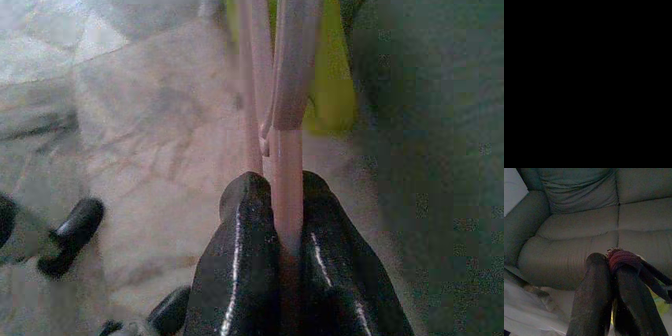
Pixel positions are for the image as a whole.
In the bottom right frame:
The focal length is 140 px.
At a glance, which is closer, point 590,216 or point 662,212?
point 662,212

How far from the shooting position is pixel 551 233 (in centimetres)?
86.0

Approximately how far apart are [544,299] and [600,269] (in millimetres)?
1110

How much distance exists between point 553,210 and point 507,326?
0.74m

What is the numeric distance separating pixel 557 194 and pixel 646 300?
98.9cm

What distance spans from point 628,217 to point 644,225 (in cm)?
11.9

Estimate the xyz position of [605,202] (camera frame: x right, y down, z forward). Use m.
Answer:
(0.116, -0.319, 0.907)

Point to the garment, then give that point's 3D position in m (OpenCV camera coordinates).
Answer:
(624, 260), at (0.020, 0.005, 0.075)

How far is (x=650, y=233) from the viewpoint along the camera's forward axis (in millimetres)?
634

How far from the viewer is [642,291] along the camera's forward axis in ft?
0.20

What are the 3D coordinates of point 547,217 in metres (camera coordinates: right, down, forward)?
(-0.282, -0.243, 1.011)

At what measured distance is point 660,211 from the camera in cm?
72.5

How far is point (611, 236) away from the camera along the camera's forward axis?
27.15 inches

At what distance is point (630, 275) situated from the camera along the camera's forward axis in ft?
0.22

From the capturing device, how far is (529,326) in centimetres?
63.8

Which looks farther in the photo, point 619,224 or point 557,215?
point 557,215

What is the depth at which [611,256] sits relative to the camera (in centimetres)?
8.2

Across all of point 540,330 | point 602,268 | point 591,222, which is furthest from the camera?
point 591,222
